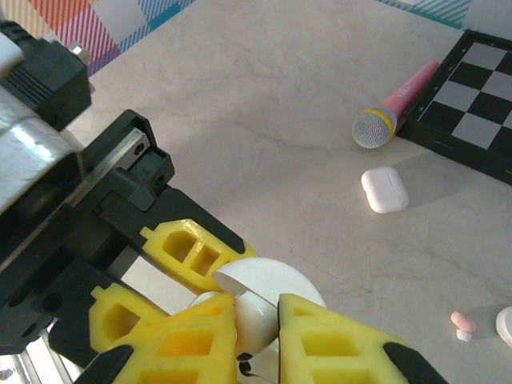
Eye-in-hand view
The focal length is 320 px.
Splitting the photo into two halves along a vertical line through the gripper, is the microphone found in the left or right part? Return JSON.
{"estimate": "right"}
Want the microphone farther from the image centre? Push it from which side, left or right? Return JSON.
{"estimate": "left"}
